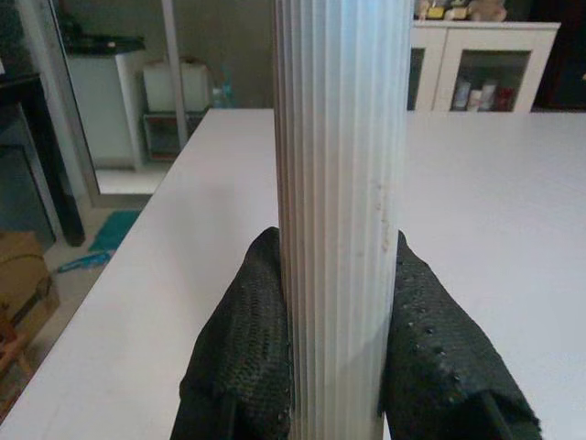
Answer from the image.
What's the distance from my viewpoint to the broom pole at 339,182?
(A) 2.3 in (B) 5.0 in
A
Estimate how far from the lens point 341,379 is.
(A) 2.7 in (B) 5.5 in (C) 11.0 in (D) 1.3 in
A
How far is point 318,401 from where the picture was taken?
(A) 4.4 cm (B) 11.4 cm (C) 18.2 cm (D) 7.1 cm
D
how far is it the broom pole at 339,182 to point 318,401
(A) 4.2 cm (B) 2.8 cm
A
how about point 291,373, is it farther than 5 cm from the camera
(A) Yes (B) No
A
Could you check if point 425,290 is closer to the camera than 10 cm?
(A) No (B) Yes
B
